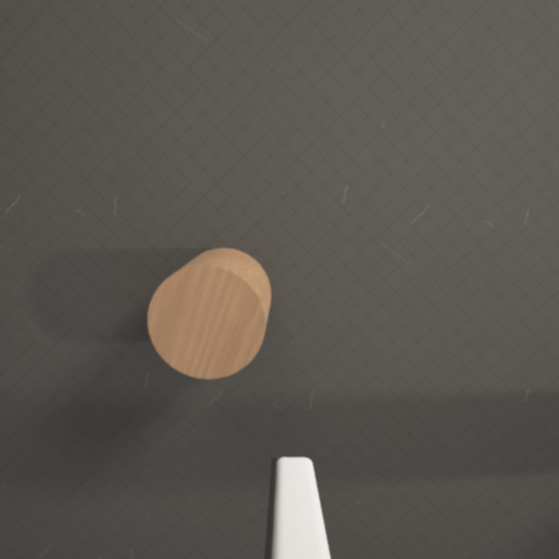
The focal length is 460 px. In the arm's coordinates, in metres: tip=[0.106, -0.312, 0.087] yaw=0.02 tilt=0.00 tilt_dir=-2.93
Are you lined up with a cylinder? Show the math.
Cylinder: pixel (211, 313)
Spot straight below the gripper: (209, 328)
Error right in the picture ≈ 0.000 m
Error up in the picture ≈ 0.007 m
Picture right, in the arm's axes = (cos(yaw), sin(yaw)) = (cos(0.02), sin(0.02)) = (1.000, 0.020)
Picture up, in the arm's axes = (-sin(yaw), cos(yaw)) = (-0.020, 1.000)
Move = error right · picture right + error up · picture up = 0.000 · (1.000, 0.020) + 0.007 · (-0.020, 1.000) = (0.000, 0.007) m
New position = tip + move = (0.106, -0.312) + (0.000, 0.007) = (0.106, -0.305) m
Distance to move = √(0.000² + 0.007²) = 0.007 m
Lined up (within 0.02 m)? 0.007 < 0.02, so yes
